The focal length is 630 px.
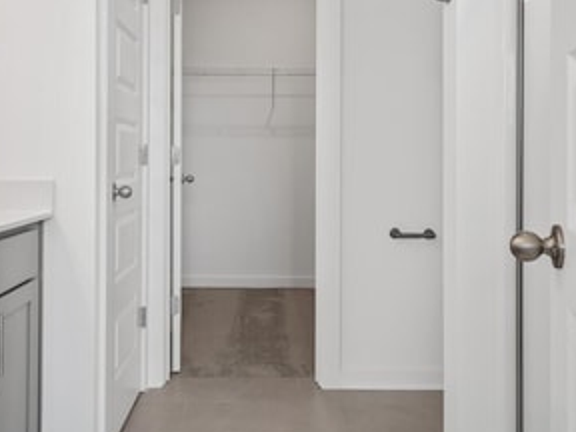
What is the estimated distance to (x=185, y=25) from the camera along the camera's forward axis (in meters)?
4.82

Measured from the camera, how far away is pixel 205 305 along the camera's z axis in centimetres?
445

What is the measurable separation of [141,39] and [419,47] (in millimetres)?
1284

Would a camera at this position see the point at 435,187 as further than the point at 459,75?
Yes

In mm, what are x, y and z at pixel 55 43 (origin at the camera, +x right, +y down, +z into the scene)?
(-752, -559, 1943)

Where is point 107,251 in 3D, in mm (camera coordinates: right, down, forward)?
(-608, 112, 2097)

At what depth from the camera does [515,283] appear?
1.85 metres

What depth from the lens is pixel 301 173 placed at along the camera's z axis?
500cm

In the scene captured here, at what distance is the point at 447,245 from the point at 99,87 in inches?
47.2

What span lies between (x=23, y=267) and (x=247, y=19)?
11.4 feet

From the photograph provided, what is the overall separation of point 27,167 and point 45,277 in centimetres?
36

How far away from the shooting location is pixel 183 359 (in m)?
3.31

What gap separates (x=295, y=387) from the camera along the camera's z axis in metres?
2.98

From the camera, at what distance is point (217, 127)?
16.1 ft

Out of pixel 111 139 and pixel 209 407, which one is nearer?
pixel 111 139

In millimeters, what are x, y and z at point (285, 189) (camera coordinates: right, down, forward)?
(-30, -229, 5007)

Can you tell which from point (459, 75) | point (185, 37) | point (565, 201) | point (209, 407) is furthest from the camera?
point (185, 37)

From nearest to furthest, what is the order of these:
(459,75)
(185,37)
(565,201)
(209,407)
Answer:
(565,201)
(459,75)
(209,407)
(185,37)

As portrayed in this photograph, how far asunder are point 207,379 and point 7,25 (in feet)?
6.04

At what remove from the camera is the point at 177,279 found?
307 centimetres

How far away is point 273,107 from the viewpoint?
493 centimetres

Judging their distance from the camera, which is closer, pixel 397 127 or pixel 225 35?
pixel 397 127

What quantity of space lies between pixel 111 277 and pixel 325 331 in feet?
3.81
